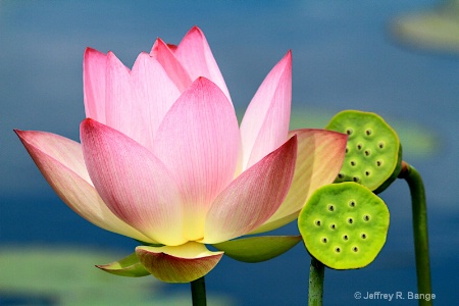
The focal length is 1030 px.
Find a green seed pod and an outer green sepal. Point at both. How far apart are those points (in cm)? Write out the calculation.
Green seed pod: pixel (344, 225), depth ≈ 67.1 cm
Outer green sepal: pixel (257, 247), depth ≈ 69.7 cm
Gap in the image plane ≈ 5.8 cm
Depth gap = 69.7 - 67.1 = 2.6 cm
Straight-line distance = √(gap in the image plane² + depth gap²) = √(5.8² + 2.6²) = 6.4 cm
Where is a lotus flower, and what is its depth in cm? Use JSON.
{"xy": [185, 161], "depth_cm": 67.0}
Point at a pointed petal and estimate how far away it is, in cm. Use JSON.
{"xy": [199, 149], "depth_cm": 67.0}
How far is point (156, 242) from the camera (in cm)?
70.4
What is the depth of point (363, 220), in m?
0.665
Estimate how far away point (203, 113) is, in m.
0.669
